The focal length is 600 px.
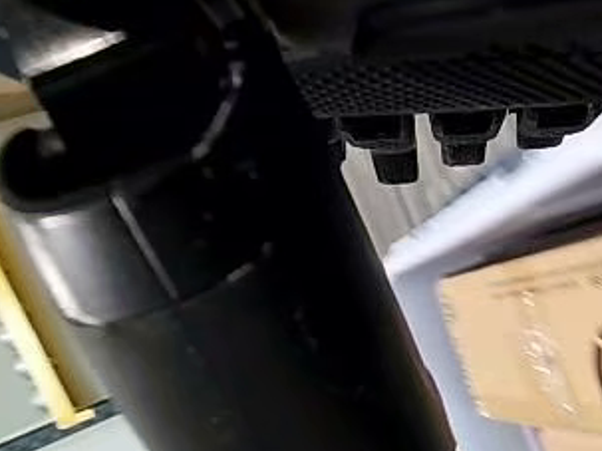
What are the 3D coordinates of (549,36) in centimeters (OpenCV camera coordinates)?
(2.5, -1.9, 6.0)

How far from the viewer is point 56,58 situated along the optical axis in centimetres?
5.9

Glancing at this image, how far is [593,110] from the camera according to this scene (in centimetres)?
10.6

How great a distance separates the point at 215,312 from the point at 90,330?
12mm

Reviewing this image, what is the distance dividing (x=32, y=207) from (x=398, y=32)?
3.6 cm

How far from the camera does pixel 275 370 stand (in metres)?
0.059

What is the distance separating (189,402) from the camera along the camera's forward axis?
6.0 cm

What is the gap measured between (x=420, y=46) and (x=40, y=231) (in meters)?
0.039

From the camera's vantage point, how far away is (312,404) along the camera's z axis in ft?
0.198

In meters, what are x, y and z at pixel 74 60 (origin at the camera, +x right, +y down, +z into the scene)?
(-0.019, -0.013, 0.058)

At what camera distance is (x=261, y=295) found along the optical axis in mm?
57

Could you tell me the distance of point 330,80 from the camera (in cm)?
8.1

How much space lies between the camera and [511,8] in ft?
0.181

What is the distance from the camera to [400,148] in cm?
12.2

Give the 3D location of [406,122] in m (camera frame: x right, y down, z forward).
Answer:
(0.019, -0.019, 0.112)
